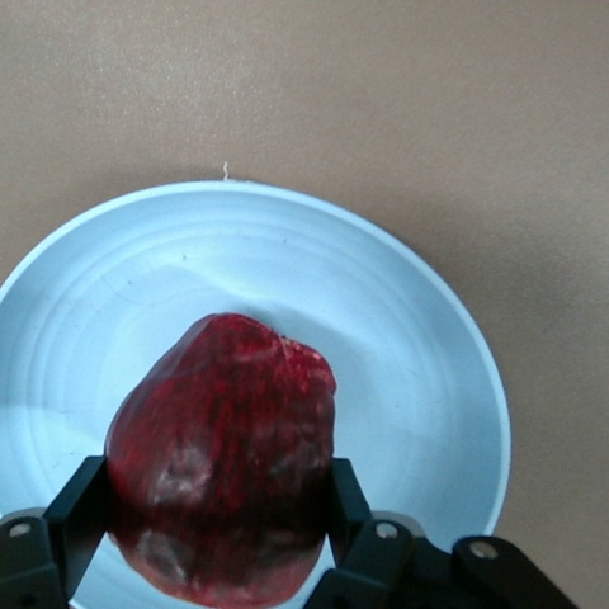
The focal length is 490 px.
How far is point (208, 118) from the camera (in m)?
0.172
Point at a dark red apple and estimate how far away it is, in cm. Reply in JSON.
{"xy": [220, 443], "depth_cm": 12.2}
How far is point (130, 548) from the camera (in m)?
0.129
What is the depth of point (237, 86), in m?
0.168
